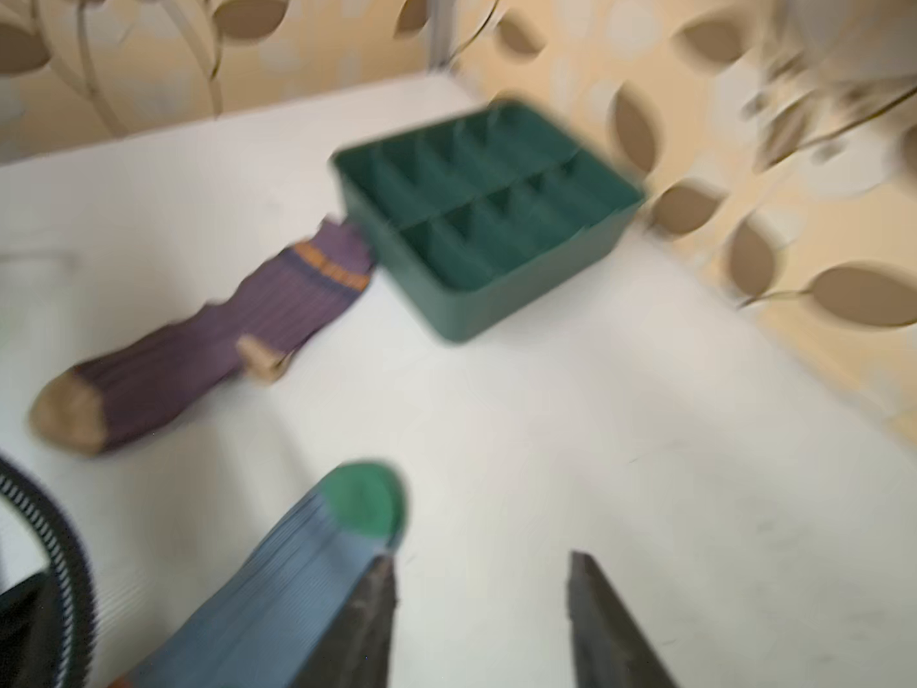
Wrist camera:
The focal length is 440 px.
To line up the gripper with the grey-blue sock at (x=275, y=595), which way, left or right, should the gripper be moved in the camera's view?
left
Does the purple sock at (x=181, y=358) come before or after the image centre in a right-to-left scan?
after
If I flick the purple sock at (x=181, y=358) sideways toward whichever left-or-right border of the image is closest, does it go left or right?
left
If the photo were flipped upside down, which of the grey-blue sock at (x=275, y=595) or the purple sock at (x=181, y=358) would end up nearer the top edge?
the grey-blue sock
